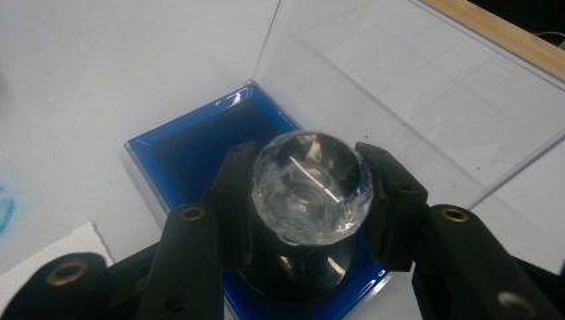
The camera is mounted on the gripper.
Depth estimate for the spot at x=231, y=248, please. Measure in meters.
Looks like 0.080 meters.

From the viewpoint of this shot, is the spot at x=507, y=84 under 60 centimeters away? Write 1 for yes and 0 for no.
1

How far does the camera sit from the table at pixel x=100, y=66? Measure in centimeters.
Depth: 20.8 centimeters.

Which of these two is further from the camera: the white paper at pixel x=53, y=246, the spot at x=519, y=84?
That would be the spot at x=519, y=84.

